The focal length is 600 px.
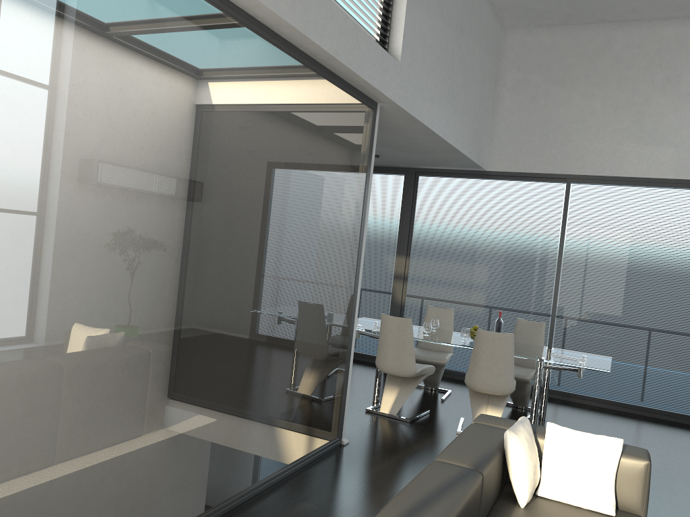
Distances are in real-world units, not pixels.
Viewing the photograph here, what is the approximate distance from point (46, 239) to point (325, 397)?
2.65 metres

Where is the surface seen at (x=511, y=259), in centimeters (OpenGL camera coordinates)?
(208, -1, -745)

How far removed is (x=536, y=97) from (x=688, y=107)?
1.67 metres

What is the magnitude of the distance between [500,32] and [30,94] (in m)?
6.64

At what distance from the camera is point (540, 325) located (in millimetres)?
6480

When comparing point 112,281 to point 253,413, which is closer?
point 112,281

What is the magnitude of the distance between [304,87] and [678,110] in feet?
16.6

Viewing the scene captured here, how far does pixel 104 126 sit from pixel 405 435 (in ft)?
12.3

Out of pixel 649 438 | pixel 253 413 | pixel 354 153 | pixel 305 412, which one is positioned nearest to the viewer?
pixel 253 413

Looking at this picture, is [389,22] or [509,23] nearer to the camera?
[389,22]

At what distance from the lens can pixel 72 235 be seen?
2243 millimetres

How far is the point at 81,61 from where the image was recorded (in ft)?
7.22

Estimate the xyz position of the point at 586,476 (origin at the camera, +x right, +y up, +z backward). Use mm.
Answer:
(1210, -1096, -2994)

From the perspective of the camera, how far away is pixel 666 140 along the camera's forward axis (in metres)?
6.76

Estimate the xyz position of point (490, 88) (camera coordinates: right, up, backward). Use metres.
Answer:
(1.78, 2.08, -7.32)

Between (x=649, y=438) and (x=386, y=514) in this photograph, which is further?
(x=649, y=438)

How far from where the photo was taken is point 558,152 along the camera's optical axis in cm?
725

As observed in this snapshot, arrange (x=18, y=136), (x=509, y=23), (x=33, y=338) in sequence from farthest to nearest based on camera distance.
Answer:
(x=509, y=23)
(x=33, y=338)
(x=18, y=136)

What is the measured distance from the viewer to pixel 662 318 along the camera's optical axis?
673cm

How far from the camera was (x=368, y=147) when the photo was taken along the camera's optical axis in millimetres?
4612

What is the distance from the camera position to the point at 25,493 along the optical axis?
2180 millimetres

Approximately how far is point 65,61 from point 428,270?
6.22 metres

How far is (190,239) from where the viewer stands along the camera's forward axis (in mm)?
2848
